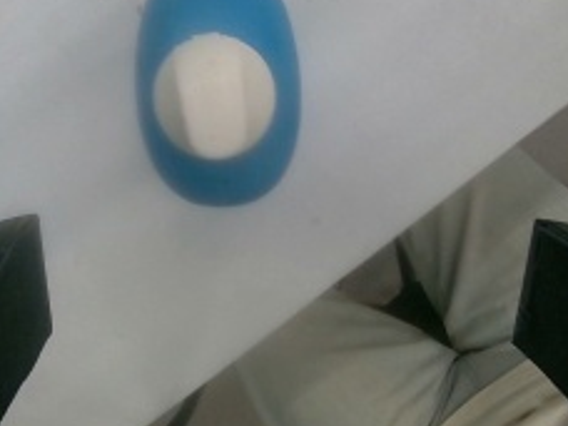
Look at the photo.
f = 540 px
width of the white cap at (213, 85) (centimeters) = 3.1
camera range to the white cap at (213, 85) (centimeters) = 13.5
